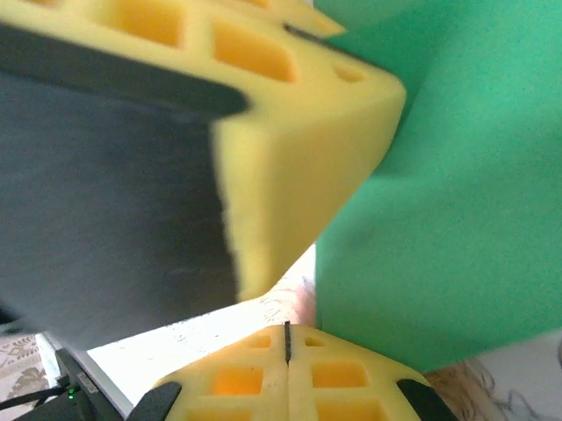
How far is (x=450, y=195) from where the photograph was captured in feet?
0.20

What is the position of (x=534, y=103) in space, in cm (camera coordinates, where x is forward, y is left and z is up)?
(4.9, -3.6, 1.5)

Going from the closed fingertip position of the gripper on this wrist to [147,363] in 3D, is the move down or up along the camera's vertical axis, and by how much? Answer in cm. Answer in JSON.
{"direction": "down", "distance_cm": 5.3}

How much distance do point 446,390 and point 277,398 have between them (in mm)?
36

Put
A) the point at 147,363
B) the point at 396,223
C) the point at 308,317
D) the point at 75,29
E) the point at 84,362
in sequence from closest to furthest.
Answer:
1. the point at 75,29
2. the point at 396,223
3. the point at 308,317
4. the point at 147,363
5. the point at 84,362

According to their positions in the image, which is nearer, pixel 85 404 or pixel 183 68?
pixel 183 68

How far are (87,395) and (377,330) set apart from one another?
34.2 cm

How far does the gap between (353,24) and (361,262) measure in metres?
0.05

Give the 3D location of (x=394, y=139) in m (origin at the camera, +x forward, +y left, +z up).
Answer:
(0.064, -0.021, 0.013)

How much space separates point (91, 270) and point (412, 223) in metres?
0.05

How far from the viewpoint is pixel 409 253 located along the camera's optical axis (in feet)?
0.22

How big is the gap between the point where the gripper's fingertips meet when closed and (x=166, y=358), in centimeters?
10.8

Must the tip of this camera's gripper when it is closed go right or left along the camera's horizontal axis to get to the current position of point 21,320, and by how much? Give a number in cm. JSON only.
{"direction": "left", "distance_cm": 3.5}

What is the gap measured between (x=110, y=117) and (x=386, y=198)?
2.14 inches

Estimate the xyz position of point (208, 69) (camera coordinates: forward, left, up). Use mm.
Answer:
(32, 7, 13)

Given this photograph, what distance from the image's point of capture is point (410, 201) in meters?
0.06

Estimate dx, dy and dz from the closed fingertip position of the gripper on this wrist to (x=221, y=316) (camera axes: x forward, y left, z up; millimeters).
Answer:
(31, 24, -3)

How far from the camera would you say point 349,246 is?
76mm

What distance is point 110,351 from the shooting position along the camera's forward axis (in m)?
0.25

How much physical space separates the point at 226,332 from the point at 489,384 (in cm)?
8.6

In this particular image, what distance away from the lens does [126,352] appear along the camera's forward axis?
0.22 meters

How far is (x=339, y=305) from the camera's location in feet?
0.27

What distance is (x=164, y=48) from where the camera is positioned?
1.23 inches

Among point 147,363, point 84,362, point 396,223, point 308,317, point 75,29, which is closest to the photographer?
point 75,29

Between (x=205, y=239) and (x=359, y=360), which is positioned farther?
(x=359, y=360)

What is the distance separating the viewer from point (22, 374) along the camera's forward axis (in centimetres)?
54.6

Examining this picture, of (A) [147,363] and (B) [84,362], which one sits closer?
(A) [147,363]
